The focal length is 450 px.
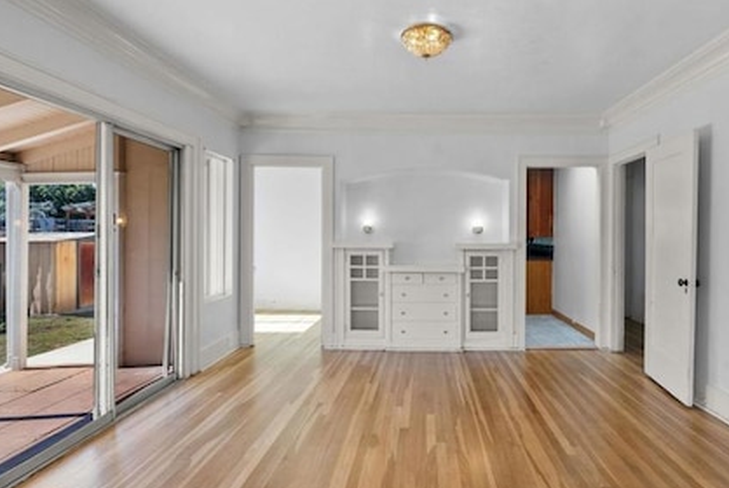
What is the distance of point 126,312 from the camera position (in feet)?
14.6

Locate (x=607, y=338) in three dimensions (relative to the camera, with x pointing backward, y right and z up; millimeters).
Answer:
(-4594, 2683, -1042)

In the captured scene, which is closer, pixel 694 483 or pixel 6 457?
pixel 694 483

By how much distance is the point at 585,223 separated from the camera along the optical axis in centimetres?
544

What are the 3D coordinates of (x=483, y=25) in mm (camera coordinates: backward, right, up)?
(-2656, 751, 1353)

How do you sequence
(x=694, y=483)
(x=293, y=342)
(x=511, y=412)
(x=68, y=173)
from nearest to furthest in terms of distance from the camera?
(x=694, y=483) → (x=511, y=412) → (x=68, y=173) → (x=293, y=342)

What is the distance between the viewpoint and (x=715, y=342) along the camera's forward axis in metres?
2.87

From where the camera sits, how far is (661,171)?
339cm

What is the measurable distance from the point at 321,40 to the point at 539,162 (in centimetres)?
283

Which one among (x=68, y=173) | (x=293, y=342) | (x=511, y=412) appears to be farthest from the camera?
(x=293, y=342)

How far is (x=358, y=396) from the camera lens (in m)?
3.64

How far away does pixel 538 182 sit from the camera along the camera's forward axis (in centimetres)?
697

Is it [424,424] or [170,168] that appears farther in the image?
[170,168]

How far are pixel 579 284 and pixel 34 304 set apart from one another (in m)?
5.78

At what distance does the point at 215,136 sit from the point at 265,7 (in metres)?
2.27

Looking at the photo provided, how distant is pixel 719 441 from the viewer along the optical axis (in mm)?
2481

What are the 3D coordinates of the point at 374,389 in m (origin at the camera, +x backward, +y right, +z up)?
(-3.78, 0.12, -1.19)

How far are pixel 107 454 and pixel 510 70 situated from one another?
3.68m

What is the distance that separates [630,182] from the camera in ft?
20.5

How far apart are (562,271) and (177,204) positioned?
16.5 ft

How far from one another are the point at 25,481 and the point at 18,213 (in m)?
2.54

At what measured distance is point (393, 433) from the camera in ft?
9.64

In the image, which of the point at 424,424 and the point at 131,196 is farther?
the point at 131,196
